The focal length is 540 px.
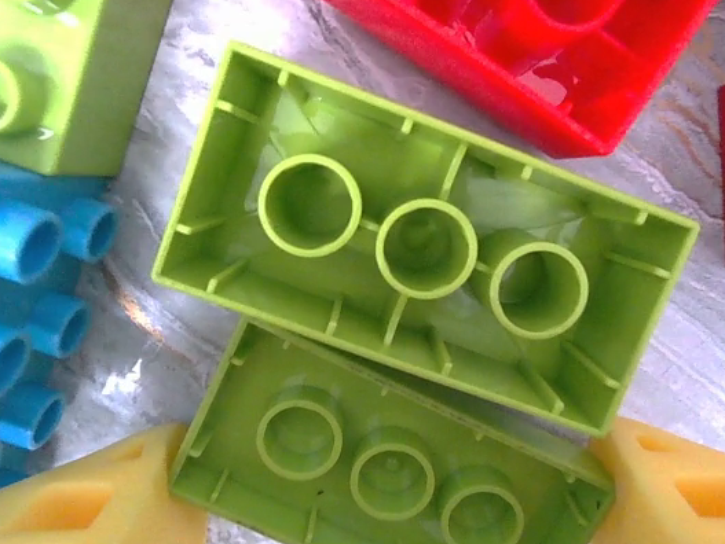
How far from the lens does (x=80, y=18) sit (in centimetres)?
6.8

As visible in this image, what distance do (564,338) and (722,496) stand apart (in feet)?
0.09

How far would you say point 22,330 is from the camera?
7.2cm

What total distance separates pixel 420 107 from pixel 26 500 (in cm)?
7.7

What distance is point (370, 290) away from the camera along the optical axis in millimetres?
83

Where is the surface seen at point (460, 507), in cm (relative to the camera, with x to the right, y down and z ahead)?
(1.5, 3.7, 8.5)

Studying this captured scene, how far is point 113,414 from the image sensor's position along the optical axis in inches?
3.81

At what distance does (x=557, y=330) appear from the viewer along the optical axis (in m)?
0.07

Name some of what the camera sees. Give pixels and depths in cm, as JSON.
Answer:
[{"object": "flipped lime brick", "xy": [384, 465], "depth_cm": 8.5}]

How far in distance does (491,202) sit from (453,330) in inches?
0.81

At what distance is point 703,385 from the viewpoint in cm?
9.4

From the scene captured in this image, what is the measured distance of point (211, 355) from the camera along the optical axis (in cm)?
9.5

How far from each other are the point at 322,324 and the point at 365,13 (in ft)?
0.14

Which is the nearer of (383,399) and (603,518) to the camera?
(603,518)

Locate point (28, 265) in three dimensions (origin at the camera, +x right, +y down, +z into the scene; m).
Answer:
(-0.041, -0.001, 0.068)

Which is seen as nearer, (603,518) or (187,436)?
(603,518)

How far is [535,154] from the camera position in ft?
0.29
